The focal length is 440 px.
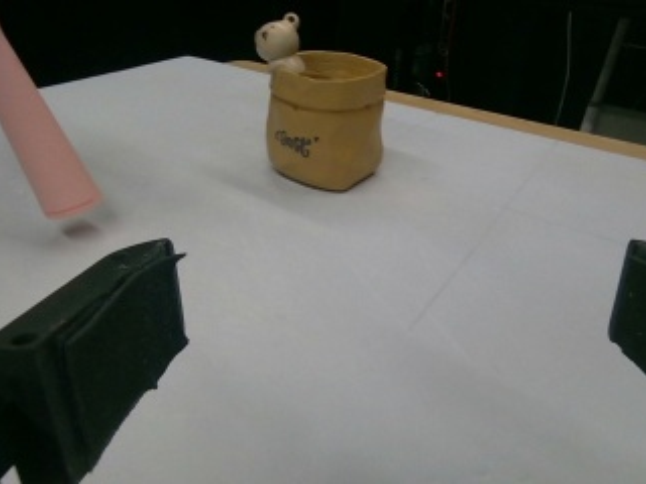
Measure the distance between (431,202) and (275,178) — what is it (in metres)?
0.113

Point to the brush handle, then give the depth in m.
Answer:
(23, 111), 0.241 m

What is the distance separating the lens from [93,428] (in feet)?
0.214

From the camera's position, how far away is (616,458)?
14.4 centimetres

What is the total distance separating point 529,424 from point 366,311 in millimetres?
84

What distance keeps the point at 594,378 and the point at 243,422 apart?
14.1cm

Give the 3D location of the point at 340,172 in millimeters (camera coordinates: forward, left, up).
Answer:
(293, -12, 47)

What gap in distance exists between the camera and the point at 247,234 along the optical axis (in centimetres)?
26.4

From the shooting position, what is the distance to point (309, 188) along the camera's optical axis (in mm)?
309

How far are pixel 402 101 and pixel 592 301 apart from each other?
0.379m

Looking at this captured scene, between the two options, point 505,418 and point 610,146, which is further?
point 610,146

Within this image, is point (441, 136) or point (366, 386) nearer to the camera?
point (366, 386)

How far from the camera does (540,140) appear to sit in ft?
1.250

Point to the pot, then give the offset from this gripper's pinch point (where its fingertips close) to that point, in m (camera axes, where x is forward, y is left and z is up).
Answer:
(326, 122), offset (0.163, 0.016, 0.082)

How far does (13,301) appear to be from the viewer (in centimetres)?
22.0

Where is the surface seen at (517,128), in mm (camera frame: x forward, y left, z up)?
(447, -205, 121)

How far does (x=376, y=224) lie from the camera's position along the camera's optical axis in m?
0.269

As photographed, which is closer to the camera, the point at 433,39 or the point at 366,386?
the point at 366,386

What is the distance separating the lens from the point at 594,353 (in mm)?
182
